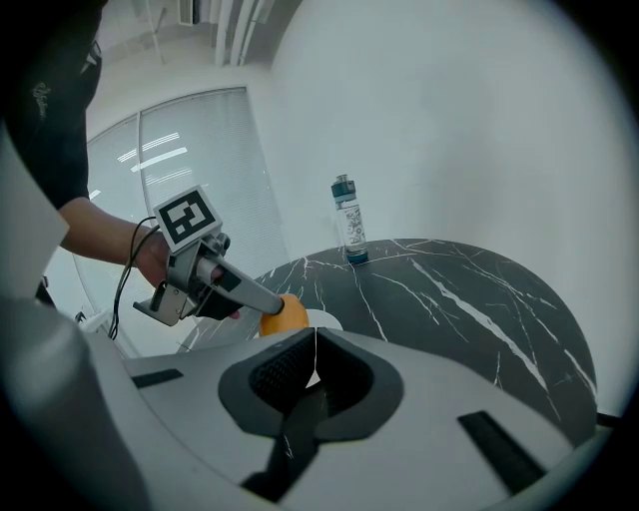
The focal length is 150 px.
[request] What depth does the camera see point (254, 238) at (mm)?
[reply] 1276
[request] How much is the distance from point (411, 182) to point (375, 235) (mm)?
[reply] 303
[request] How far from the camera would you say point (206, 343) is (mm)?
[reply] 245
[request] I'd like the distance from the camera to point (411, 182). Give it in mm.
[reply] 513
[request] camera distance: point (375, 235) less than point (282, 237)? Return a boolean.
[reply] true
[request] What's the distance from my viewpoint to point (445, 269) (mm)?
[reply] 282
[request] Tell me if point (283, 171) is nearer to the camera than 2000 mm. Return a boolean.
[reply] true
